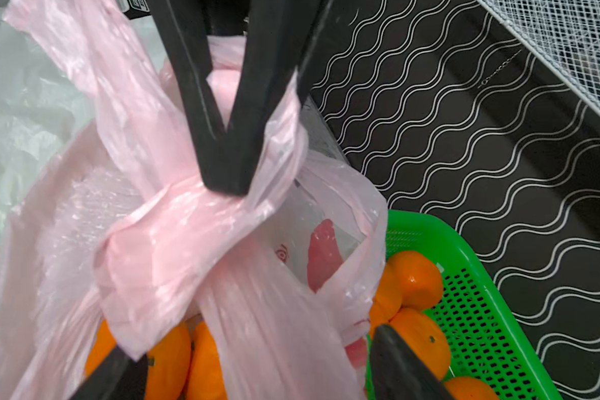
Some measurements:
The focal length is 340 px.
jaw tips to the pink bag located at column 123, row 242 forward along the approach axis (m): 0.013
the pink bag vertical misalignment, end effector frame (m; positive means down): -0.024
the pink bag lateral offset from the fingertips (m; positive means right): -0.040
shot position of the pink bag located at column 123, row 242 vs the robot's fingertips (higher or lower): higher
